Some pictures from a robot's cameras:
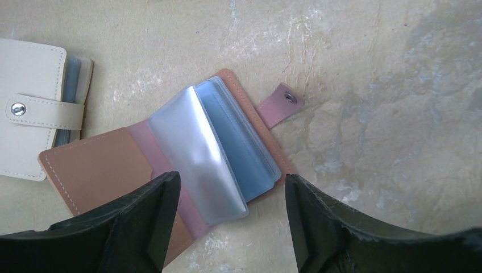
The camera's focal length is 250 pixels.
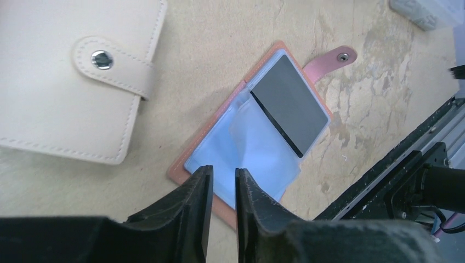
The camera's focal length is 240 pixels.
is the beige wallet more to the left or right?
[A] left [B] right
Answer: A
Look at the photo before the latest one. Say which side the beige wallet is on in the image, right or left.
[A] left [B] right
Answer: A
